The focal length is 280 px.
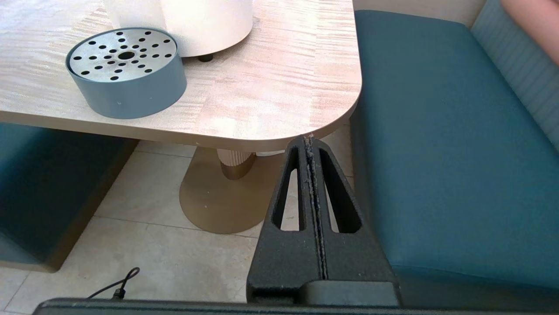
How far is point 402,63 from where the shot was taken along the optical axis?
96.7cm

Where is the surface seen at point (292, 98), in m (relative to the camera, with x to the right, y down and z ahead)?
(0.016, -0.076, 0.353)

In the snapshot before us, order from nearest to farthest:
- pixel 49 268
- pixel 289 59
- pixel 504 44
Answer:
pixel 289 59 < pixel 49 268 < pixel 504 44

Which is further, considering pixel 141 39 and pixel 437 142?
pixel 437 142

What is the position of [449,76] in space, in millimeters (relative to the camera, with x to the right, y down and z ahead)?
(560, -272, 919)

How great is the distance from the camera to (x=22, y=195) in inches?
27.63

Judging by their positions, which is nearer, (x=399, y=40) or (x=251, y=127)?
(x=251, y=127)

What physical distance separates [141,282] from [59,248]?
270 mm

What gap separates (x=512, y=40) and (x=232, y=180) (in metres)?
1.15

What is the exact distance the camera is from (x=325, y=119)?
1.081ft

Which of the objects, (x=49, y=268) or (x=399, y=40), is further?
(x=399, y=40)

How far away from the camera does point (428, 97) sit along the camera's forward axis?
0.85 m

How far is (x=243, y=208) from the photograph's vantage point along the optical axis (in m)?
1.04

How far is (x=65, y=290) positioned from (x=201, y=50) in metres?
0.90

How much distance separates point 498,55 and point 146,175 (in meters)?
1.44

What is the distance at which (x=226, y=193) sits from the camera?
1081 millimetres

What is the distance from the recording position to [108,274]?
0.87 metres

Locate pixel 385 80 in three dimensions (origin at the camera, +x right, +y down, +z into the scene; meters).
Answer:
(0.342, -0.255, 0.904)

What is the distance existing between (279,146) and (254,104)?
0.07m

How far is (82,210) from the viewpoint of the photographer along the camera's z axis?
92.5 centimetres

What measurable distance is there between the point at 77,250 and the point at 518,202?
1248mm

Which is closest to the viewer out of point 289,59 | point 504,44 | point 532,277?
point 289,59

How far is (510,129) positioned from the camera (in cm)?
76.2
